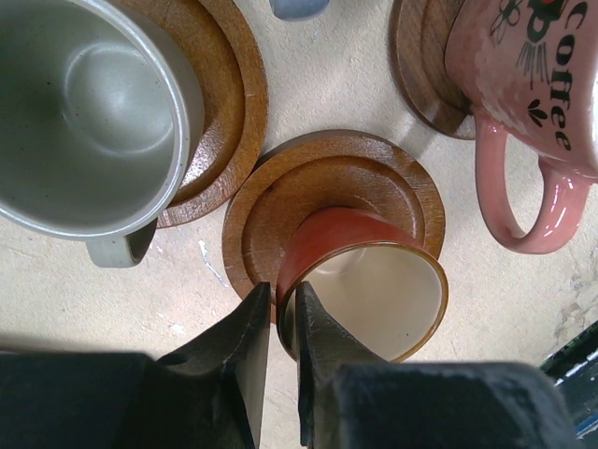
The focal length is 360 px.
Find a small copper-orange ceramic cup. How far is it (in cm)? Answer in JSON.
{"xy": [372, 276], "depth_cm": 17.3}
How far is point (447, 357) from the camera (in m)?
0.24
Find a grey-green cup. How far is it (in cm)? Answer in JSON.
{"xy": [103, 102], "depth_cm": 13.7}
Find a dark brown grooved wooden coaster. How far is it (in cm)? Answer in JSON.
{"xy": [324, 168], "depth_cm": 16.1}
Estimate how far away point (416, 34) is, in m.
0.14
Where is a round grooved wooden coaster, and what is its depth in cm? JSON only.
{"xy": [210, 30], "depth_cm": 13.1}
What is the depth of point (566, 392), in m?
0.27
